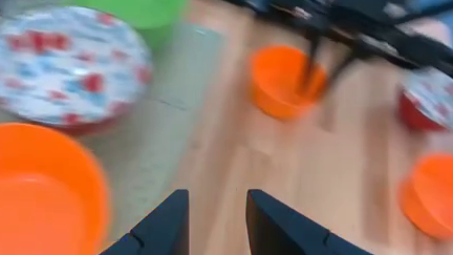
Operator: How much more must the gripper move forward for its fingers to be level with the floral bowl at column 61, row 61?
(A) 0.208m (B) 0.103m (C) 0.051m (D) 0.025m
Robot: (A)
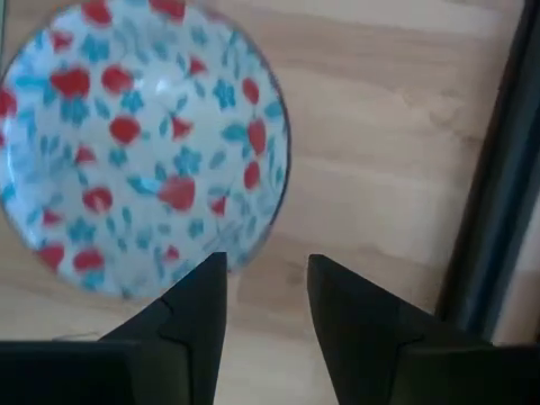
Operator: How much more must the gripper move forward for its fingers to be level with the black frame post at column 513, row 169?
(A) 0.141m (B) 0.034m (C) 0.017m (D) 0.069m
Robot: (D)
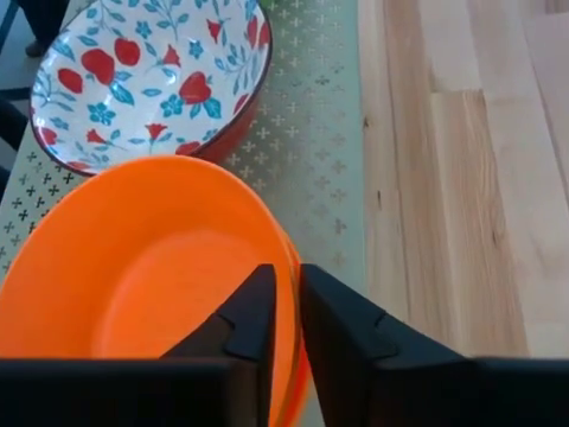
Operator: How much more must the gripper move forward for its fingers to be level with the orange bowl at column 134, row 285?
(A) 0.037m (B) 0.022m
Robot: (A)
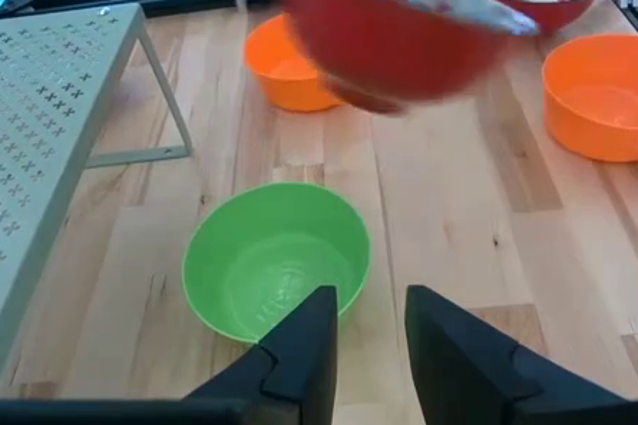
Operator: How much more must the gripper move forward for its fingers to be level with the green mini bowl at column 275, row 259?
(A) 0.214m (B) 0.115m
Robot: (A)
